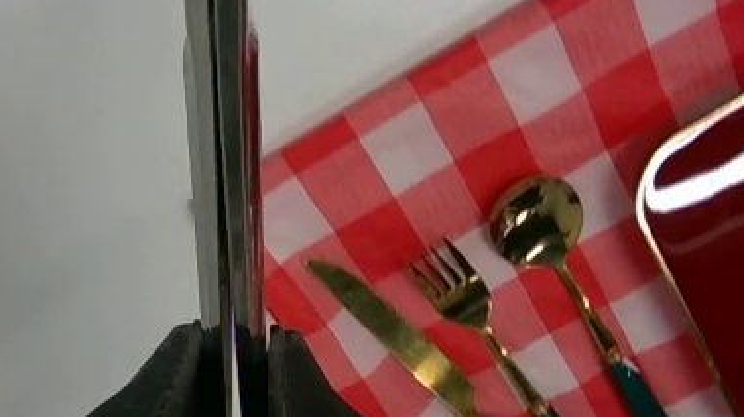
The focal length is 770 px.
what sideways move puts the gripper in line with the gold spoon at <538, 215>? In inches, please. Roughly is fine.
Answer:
right: 5
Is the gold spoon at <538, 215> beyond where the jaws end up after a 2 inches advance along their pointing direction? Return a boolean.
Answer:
True
